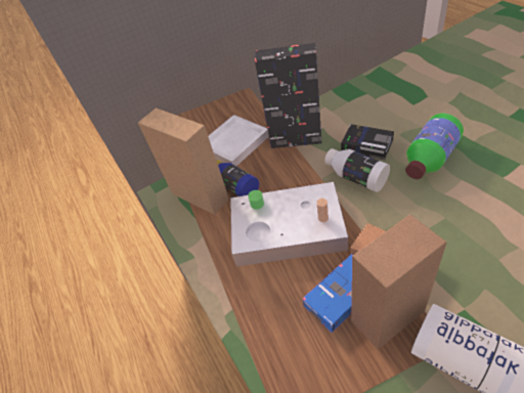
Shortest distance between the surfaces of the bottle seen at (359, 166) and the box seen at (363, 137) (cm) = 2.7 centimetres
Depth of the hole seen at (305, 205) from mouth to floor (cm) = 0.5 centimetres
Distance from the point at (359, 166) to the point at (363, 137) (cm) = 10.3 centimetres
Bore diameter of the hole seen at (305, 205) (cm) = 1.7 centimetres
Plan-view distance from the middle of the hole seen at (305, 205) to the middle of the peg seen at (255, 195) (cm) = 8.0 centimetres
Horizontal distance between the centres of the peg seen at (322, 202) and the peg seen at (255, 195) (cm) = 11.3 centimetres
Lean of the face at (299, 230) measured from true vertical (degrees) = 90 degrees
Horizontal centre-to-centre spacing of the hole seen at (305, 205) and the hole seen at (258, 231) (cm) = 8.9 centimetres
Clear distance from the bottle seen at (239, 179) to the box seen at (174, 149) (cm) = 0.7 centimetres
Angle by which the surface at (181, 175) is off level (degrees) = 90 degrees
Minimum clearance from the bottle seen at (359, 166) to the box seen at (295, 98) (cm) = 5.5 centimetres
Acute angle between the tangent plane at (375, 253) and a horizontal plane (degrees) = 0 degrees
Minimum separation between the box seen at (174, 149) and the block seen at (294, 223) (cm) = 2.7 centimetres
